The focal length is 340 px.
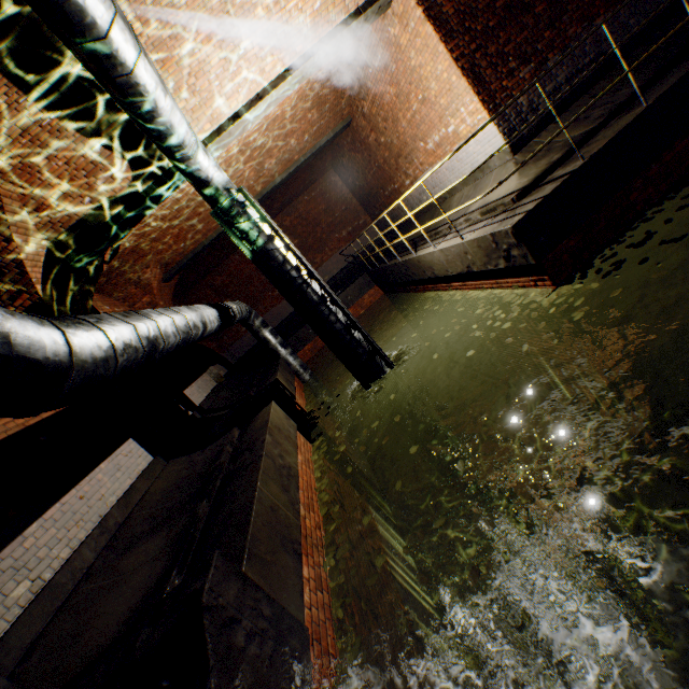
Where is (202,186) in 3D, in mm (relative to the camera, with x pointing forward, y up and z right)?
(6215, 2845, -2554)

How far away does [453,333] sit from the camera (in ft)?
35.9

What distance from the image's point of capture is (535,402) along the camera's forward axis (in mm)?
8453

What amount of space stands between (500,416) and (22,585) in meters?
9.54

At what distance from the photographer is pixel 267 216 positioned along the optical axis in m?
6.41

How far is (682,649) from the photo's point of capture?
4277mm

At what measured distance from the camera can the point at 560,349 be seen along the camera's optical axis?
6.38 m

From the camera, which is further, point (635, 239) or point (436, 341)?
point (436, 341)

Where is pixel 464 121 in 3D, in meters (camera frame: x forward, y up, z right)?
(7.49, 4.86, 2.61)

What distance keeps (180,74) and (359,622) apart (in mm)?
7393

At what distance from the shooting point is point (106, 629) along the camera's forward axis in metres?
2.99

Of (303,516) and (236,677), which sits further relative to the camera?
(303,516)

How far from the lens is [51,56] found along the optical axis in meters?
3.62

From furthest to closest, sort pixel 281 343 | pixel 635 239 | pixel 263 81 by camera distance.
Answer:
pixel 281 343, pixel 263 81, pixel 635 239

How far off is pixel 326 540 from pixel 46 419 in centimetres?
448

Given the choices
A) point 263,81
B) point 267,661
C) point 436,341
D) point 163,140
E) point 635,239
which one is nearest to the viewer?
point 267,661

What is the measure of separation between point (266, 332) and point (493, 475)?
25.4ft

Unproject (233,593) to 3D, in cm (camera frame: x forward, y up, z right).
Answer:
(229, -165, -74)

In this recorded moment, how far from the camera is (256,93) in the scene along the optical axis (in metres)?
6.32

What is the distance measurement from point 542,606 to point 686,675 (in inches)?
66.6

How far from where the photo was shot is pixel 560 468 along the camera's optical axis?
7090 millimetres

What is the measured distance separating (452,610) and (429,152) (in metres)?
10.3

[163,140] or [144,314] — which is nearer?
[144,314]
